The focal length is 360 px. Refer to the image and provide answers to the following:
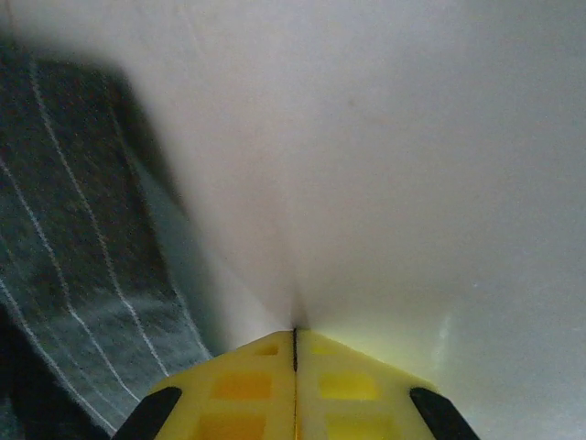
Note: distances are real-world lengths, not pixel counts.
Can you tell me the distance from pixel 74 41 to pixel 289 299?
6.8cm

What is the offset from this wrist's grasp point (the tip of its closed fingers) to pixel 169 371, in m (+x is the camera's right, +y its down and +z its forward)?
(-0.039, 0.013, 0.016)

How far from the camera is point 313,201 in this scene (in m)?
0.064

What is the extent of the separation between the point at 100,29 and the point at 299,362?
7.2cm

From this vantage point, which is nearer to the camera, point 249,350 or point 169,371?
point 249,350

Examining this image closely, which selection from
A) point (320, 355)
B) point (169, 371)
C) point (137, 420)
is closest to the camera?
point (137, 420)

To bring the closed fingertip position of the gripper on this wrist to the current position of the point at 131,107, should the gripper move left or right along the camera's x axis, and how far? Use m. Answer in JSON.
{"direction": "left", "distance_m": 0.033}

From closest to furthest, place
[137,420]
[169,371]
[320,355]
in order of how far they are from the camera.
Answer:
[137,420], [320,355], [169,371]

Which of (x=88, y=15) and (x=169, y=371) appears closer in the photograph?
(x=88, y=15)

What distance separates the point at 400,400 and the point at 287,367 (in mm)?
22

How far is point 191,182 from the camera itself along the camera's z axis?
0.075 m

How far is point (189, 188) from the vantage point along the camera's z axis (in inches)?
3.02

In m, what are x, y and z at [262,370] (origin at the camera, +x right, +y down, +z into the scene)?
(-0.006, 0.030, 0.071)

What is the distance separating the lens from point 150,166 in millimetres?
80

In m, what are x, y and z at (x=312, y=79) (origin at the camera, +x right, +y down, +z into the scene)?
(0.003, -0.020, 0.052)

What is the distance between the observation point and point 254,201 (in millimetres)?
71

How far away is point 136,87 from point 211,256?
4.0 centimetres

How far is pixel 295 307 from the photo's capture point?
0.281 feet

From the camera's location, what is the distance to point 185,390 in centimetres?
6.3

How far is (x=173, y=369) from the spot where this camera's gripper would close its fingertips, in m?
0.043

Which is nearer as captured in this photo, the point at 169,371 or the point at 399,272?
the point at 399,272

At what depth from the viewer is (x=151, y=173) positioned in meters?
0.081

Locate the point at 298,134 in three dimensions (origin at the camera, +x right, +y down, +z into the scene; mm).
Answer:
(1, -14, 58)

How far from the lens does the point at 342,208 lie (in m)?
0.063
